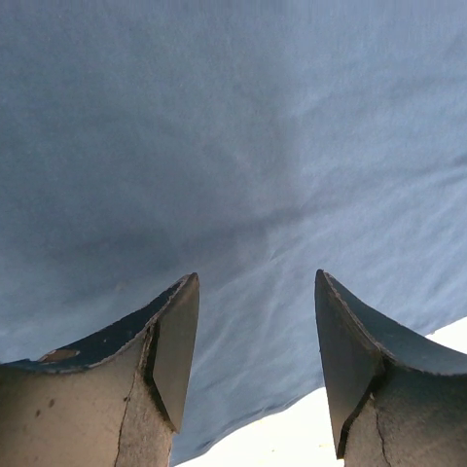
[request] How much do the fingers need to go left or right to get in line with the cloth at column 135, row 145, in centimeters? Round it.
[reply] 4 cm left.
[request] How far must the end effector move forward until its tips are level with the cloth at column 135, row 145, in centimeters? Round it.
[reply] Roughly 3 cm.
